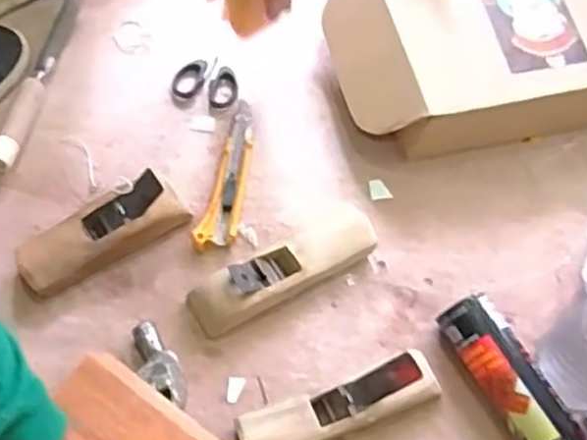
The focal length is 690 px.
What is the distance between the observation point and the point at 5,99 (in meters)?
0.721

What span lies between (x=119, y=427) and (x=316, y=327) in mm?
208

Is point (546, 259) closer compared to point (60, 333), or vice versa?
point (60, 333)

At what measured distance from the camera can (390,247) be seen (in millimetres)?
695

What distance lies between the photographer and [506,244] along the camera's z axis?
0.704m

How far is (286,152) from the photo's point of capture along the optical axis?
736mm

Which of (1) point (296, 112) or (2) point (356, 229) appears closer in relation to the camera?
(2) point (356, 229)

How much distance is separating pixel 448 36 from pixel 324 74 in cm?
12.6

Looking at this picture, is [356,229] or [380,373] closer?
[380,373]

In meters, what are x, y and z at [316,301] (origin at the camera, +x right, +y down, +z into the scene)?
(0.020, 0.077, 0.662)

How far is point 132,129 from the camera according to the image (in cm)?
73.1

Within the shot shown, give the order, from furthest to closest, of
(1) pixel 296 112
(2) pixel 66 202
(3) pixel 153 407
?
(1) pixel 296 112 → (2) pixel 66 202 → (3) pixel 153 407

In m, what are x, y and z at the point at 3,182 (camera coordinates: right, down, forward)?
(-0.295, -0.040, 0.682)

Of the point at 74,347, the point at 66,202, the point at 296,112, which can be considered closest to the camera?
the point at 74,347

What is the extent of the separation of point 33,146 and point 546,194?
519 mm

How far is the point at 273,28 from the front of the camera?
0.789 m

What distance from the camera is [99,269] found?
0.644 meters

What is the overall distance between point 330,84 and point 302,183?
0.387 feet

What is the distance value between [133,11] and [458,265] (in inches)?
18.03

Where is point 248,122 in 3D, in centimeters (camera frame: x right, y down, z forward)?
(-4.9, -9.9, 74.0)

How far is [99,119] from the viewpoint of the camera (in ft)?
2.415

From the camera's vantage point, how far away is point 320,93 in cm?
76.9

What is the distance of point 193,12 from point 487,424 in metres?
0.536
